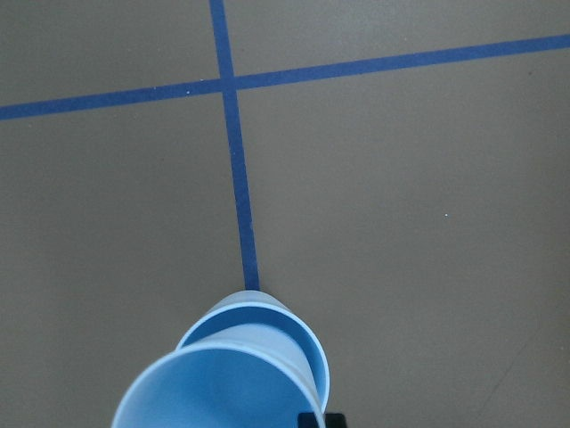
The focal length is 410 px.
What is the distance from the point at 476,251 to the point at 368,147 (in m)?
0.10

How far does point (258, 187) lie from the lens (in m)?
0.28

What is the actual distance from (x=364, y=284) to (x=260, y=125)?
0.13m

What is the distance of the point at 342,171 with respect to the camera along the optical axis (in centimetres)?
28.2

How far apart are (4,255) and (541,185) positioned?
0.37 meters

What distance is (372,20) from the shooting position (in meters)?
0.29

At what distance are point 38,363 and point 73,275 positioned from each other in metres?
0.06

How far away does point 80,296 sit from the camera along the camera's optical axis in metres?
0.27

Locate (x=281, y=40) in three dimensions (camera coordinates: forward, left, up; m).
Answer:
(0.286, 0.002, 0.119)

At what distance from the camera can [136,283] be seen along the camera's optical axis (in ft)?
0.90

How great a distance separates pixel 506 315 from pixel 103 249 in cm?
27.7

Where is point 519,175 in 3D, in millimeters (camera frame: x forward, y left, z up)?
(286, -163, 26)

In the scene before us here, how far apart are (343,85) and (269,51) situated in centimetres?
5.6

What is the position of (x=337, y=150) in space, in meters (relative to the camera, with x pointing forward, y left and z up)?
(0.283, -0.036, 0.043)

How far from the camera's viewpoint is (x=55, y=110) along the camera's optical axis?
10.95 inches

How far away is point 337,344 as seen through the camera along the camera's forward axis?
0.28 meters

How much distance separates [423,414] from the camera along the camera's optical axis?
277 millimetres

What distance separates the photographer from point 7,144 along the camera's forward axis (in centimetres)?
27.6
